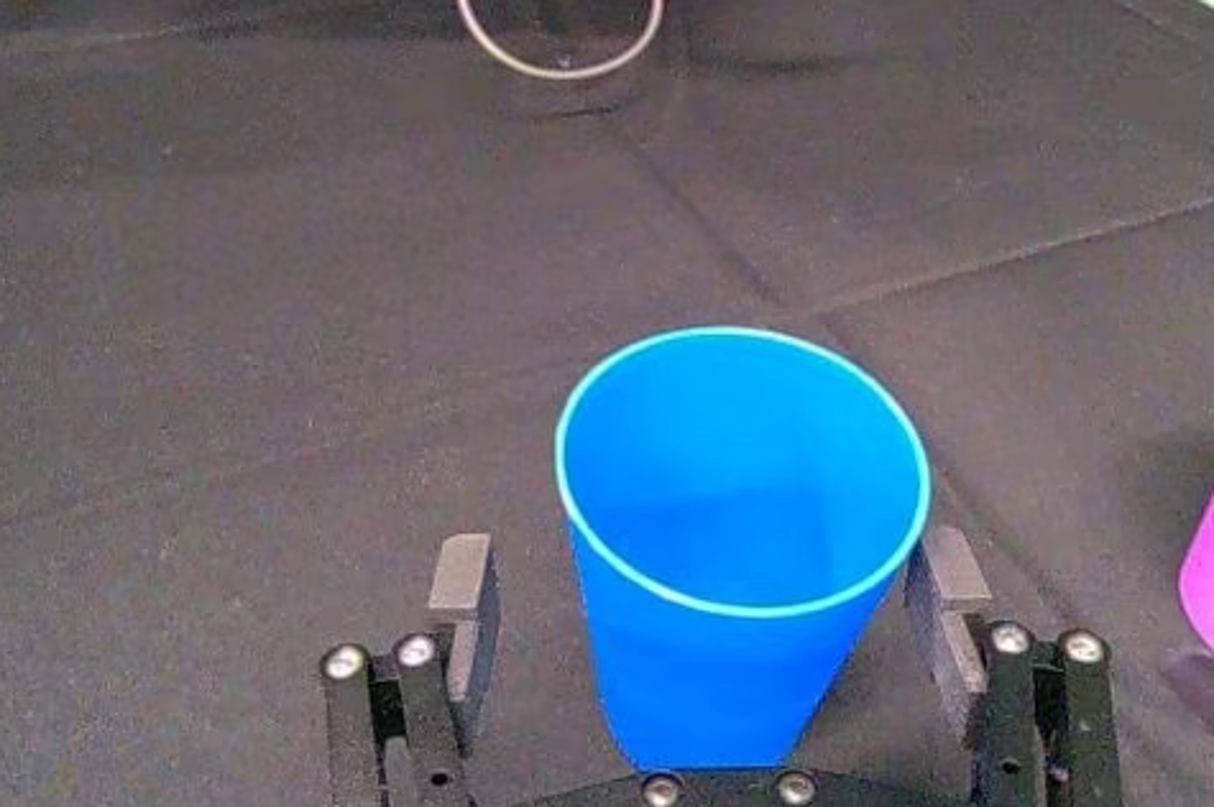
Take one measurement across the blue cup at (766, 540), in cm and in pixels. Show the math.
Actual span ~ 5.9 cm
Edge pixels: (579, 576), (928, 510)
Apparent span = sqrt((928 - 579)**2 + (576 - 510)**2) = 355 px
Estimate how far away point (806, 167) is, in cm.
39.2
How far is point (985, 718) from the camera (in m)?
0.148
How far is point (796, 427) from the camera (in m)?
0.201
